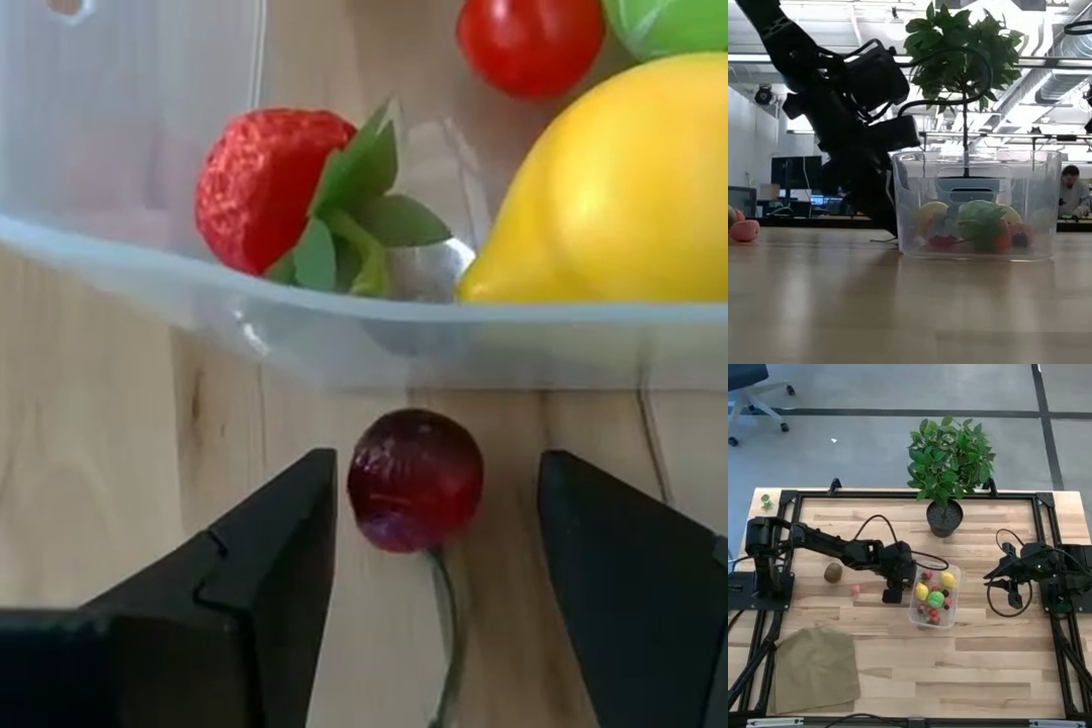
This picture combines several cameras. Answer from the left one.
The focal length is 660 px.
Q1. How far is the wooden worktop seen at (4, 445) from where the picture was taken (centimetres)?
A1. About 12.1 centimetres

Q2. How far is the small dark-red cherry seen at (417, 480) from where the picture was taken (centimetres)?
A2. About 9.7 centimetres

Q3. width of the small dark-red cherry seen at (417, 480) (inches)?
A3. About 0.8 inches

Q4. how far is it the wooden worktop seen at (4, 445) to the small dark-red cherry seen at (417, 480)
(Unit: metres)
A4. About 0.079 metres

